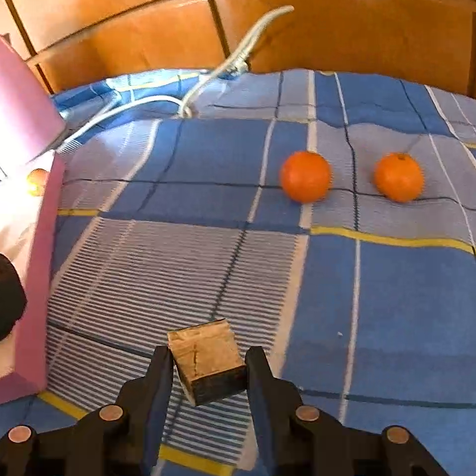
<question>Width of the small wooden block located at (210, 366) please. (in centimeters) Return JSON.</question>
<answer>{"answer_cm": 2.4}</answer>
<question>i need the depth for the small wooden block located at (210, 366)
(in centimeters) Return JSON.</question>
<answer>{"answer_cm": 10.9}</answer>
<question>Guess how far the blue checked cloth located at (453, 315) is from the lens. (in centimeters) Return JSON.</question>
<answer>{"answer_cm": 13.3}</answer>
